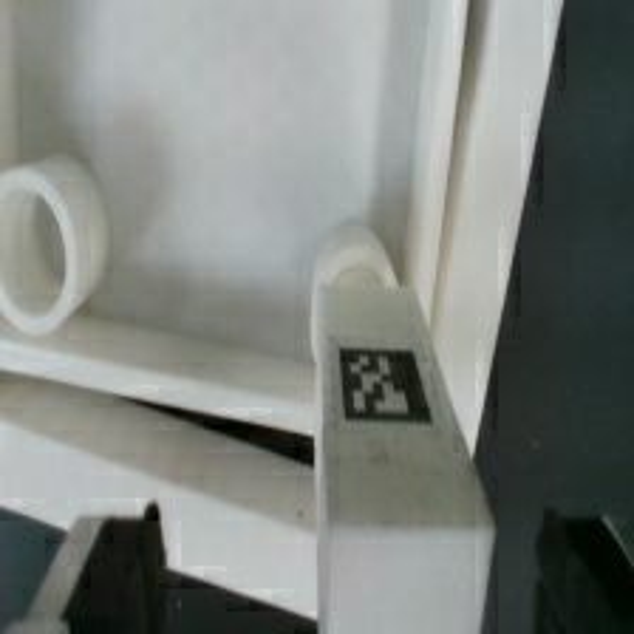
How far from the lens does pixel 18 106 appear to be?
0.573 ft

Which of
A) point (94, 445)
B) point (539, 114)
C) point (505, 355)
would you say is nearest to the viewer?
point (539, 114)

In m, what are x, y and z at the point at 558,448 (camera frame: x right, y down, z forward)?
(0.104, 0.034, 0.198)

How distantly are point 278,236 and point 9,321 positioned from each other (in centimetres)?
10.1

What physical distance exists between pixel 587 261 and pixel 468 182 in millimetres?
70

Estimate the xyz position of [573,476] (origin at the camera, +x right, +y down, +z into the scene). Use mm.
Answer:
(112, 41, 199)

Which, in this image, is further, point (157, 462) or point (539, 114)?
point (157, 462)

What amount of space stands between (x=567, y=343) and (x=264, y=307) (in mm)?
128

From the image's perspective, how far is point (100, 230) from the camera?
0.177m

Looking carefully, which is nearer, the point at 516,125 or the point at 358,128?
the point at 516,125

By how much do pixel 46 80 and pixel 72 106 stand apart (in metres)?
0.011

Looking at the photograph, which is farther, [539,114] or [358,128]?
[358,128]

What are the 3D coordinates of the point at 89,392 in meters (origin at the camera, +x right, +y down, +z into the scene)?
(-0.098, 0.019, 0.188)

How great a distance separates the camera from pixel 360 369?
11.2 centimetres

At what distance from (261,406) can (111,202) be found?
0.258ft

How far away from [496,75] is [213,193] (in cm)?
10.7

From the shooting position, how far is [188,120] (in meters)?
0.175

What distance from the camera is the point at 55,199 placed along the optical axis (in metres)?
0.156

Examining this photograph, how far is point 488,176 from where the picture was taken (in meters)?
0.151

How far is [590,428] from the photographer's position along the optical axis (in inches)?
7.73

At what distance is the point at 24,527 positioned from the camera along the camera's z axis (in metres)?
0.205

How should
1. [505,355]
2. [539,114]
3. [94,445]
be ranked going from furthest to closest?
[505,355] > [94,445] > [539,114]

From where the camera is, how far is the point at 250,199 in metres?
0.180
